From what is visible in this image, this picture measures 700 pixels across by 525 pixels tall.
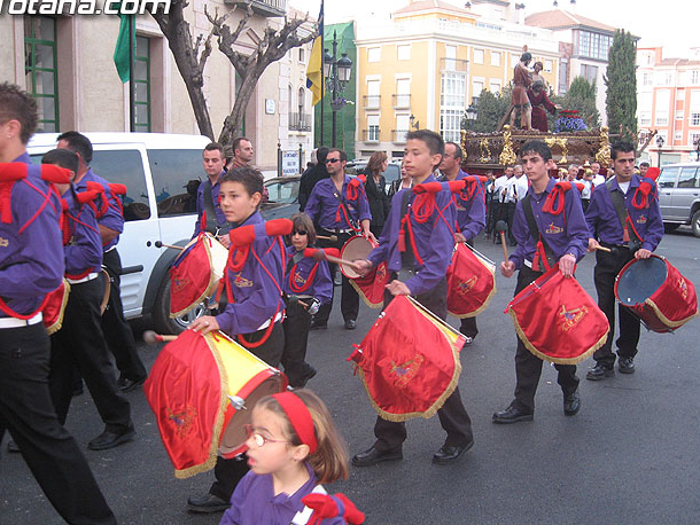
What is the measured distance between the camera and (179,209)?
7606 millimetres

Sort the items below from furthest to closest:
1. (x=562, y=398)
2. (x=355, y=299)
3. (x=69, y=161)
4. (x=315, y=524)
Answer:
(x=355, y=299), (x=562, y=398), (x=69, y=161), (x=315, y=524)

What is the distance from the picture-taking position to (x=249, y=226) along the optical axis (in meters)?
3.75

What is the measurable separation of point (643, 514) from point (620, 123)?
61282 mm

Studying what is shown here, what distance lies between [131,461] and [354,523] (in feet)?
9.11

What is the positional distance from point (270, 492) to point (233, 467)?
1325mm

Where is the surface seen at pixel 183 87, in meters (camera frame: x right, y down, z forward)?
(-4.20, -4.41, 18.87)

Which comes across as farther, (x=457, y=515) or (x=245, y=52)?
(x=245, y=52)

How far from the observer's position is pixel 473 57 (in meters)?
63.0

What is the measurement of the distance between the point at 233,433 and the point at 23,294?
1105mm

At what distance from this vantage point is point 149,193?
7265 millimetres

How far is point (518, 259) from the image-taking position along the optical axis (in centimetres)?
583

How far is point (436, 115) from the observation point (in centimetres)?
6231

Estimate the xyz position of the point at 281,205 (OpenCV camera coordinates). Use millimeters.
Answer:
(-1031, -858, 11337)

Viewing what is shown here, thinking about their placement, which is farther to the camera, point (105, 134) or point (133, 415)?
point (105, 134)

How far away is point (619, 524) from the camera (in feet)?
13.3

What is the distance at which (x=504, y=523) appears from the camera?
4056 millimetres

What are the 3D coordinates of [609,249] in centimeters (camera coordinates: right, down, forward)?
(228, -12, 659)

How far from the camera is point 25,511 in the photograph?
13.4 ft

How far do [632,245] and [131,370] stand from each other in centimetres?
438

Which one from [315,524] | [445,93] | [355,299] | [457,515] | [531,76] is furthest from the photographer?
[445,93]

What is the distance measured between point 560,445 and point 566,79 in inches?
3041
